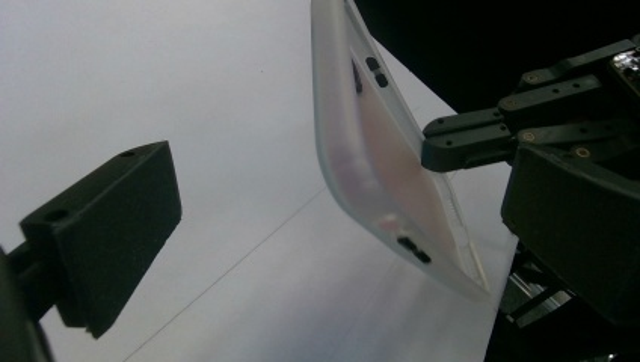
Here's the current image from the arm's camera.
Input: Depth estimate for point (572, 228), please. In inches, please.
Output: Point (572, 228) sits about 2.7 in away.
Input: Depth estimate for point (482, 165), please. In inches, please.
Output: Point (482, 165) sits about 6.7 in away.
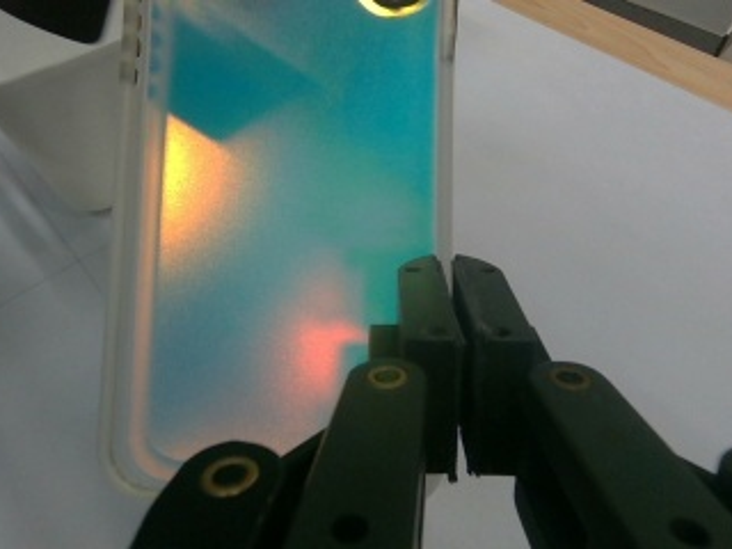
Input: Depth estimate for point (136, 383), please. In inches, please.
Output: Point (136, 383) sits about 3.9 in away.
Input: Depth estimate for point (691, 309), please. In inches, please.
Output: Point (691, 309) sits about 9.8 in away.
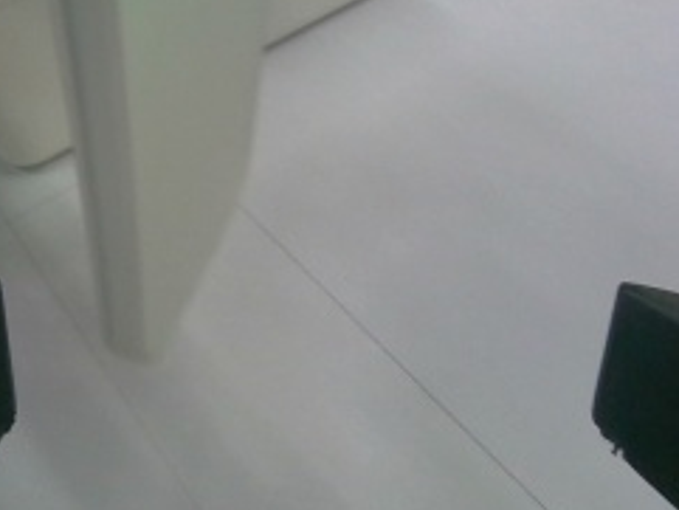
Input: Depth estimate for point (497, 170), please. In inches, please.
Output: Point (497, 170) sits about 11.9 in away.
Input: Depth estimate for point (370, 438), please. In inches, please.
Output: Point (370, 438) sits about 8.8 in away.
